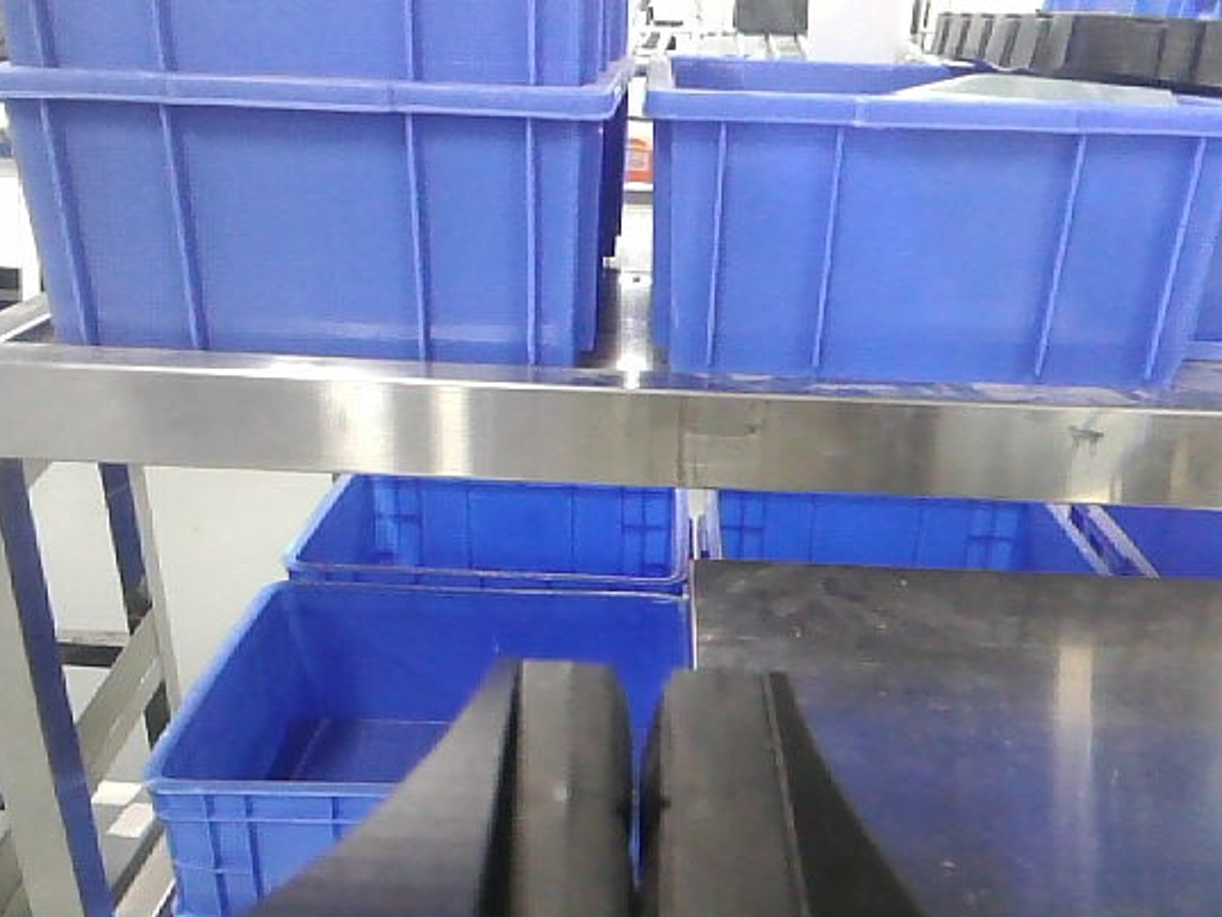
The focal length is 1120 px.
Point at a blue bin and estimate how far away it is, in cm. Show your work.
Pixel: (854, 233)
Edge pixels: (655, 214), (1214, 240)
Apparent span = sqrt((1214 - 655)**2 + (240 - 214)**2) = 560 px
Actual span ~ 32.1 cm
Distance from the camera = focal length * actual span / apparent span = 1120 * 32.1 / 560 = 64.2 cm
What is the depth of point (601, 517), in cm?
144.1
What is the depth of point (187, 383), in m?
0.633
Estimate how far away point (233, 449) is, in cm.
64.9
